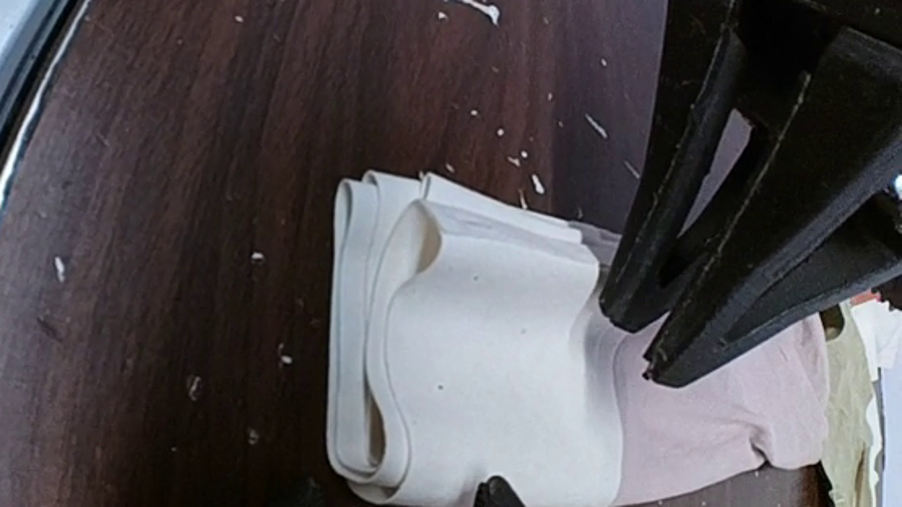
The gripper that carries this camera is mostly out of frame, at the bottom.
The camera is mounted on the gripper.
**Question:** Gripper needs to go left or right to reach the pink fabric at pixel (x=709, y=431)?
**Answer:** right

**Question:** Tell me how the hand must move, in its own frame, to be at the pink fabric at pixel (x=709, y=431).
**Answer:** 11.4 cm to the right, then 5.3 cm down, then 5.7 cm forward

